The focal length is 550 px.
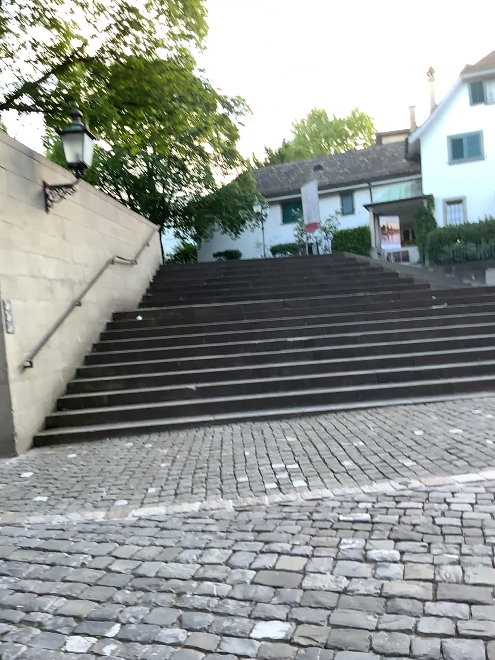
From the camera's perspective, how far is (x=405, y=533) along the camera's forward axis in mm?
3018

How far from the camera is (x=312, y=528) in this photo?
10.5 feet

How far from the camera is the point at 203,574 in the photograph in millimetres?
2754

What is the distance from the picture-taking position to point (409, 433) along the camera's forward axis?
498 centimetres

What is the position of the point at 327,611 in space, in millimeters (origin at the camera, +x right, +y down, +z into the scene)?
(344, 1223, 2334)

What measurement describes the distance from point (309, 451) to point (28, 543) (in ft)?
7.80

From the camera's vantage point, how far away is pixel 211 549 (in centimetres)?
305

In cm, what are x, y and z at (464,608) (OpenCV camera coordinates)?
(89, 117, 225)

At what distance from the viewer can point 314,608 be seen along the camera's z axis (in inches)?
93.0

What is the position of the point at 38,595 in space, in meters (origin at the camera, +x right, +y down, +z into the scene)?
(-1.01, 1.33, 2.68)

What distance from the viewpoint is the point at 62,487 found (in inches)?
172

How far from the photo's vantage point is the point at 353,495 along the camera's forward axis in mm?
3699

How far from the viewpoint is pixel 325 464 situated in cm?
441

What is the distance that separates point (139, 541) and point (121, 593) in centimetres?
59
